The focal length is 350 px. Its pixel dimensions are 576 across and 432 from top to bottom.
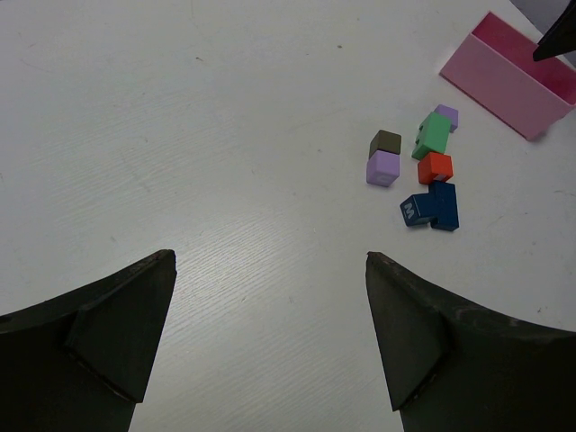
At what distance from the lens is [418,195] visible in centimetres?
40.8

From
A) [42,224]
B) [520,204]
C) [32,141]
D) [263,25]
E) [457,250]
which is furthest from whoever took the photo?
[263,25]

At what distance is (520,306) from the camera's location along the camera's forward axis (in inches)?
16.30

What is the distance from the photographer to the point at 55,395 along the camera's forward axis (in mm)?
74

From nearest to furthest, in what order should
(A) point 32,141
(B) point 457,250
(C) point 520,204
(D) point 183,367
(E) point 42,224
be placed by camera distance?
(D) point 183,367
(E) point 42,224
(A) point 32,141
(B) point 457,250
(C) point 520,204

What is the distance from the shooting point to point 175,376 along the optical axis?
0.321m

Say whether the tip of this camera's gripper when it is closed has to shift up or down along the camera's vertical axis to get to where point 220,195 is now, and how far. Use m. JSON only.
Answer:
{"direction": "up", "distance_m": 0.043}

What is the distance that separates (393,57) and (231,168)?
1.042 feet

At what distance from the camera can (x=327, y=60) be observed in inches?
19.71

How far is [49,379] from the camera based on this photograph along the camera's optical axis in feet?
0.235

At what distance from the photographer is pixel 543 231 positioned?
46.1cm

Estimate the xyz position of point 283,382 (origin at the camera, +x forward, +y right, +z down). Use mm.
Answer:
(336, 3, 155)

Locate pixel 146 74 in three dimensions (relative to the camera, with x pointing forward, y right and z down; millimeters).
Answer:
(436, -168, -180)

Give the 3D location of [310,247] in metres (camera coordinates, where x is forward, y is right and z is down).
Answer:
(0.392, 0.033, 0.031)

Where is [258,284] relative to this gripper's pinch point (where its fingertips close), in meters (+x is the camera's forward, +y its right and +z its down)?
(0.217, -0.018, 0.051)

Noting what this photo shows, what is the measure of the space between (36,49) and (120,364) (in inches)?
18.61

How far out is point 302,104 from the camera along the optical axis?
46.3 centimetres

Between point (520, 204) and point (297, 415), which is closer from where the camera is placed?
point (297, 415)

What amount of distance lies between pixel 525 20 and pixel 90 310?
2.707ft

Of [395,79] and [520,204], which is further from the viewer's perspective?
[395,79]

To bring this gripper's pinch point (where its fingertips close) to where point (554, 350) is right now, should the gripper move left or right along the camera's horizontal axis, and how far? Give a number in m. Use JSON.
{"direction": "right", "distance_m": 0.040}

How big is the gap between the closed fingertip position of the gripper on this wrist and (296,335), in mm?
229

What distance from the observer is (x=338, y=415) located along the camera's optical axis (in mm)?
335

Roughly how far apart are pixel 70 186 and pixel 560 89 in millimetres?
658

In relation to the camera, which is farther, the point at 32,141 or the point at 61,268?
the point at 32,141

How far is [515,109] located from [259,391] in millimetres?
504

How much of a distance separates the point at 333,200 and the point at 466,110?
27.1 cm
